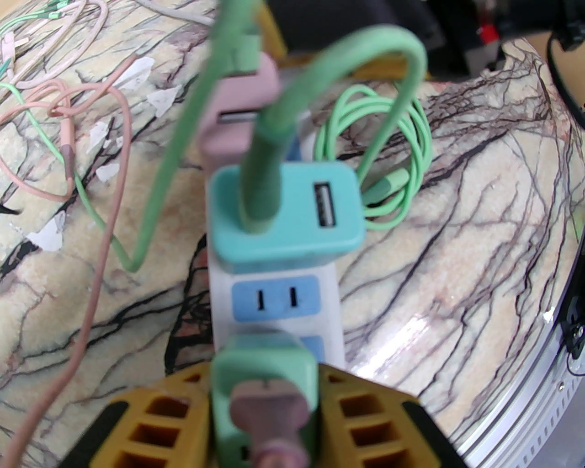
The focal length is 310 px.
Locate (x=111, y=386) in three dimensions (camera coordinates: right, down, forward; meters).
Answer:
(-0.081, 0.084, 0.126)

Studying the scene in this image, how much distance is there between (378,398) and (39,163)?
0.715 ft

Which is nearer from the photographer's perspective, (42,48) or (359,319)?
(359,319)

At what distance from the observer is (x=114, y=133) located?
162mm

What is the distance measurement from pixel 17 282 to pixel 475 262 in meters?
0.281

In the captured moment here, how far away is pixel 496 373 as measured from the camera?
13.2 cm

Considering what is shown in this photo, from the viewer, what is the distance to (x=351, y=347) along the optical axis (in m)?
0.137

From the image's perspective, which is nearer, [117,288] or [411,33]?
[411,33]

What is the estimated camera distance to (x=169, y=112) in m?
0.166

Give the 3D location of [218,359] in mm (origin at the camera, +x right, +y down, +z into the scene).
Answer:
(-11, 31, 66)

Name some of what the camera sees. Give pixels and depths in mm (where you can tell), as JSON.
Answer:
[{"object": "white power strip", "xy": [273, 315], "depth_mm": 92}, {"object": "pink plug", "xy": [242, 106]}, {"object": "teal USB charger", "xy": [293, 219], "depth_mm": 77}, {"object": "coiled green cable", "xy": [389, 151]}, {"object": "mint-green plug", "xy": [266, 369], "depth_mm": 65}]

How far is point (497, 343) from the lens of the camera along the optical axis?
0.137m

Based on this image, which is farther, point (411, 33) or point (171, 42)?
point (171, 42)

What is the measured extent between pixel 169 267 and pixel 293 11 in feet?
0.405

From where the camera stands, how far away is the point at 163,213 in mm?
151

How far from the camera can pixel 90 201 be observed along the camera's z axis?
0.151 meters

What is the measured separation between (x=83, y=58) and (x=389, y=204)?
24.5 cm

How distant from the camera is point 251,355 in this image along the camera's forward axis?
65 mm
